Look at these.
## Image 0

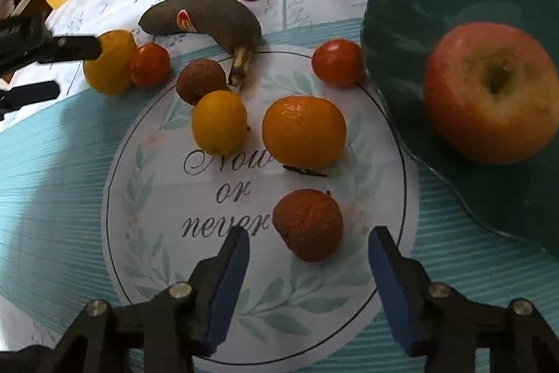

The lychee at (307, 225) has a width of 27 mm.
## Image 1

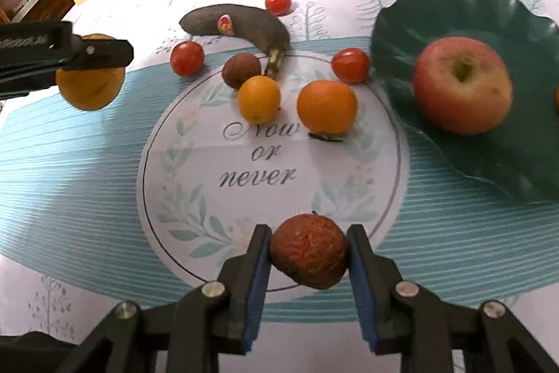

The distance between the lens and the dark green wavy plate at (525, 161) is 166 mm.
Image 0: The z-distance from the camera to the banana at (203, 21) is 193 mm.
